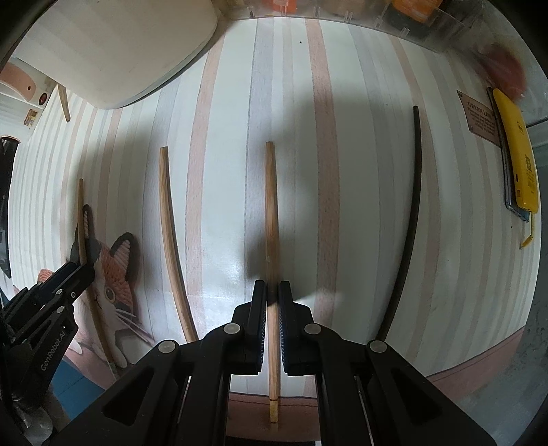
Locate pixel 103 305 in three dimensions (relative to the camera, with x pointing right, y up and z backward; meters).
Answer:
(-0.140, -0.060, -0.125)

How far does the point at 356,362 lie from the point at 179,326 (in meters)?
0.118

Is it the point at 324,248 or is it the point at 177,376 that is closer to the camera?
the point at 177,376

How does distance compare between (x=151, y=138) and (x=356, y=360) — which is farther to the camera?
(x=151, y=138)

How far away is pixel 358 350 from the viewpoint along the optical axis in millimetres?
65

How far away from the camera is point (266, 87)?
0.110 meters

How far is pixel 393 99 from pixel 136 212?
7.45 inches

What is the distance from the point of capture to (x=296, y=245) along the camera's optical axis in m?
0.116

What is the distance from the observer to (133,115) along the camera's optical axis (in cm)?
12.0

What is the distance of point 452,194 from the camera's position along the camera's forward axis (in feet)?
0.338

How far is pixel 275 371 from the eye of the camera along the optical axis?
0.124 m

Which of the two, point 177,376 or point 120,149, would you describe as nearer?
point 177,376

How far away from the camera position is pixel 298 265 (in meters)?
0.117

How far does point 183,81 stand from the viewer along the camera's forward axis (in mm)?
114

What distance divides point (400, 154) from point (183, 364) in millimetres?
152

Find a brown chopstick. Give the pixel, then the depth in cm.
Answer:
[271,212], 11.6 cm

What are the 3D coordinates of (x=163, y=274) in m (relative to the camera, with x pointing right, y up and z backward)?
(-0.074, -0.029, -0.127)

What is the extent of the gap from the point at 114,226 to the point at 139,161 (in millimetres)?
53
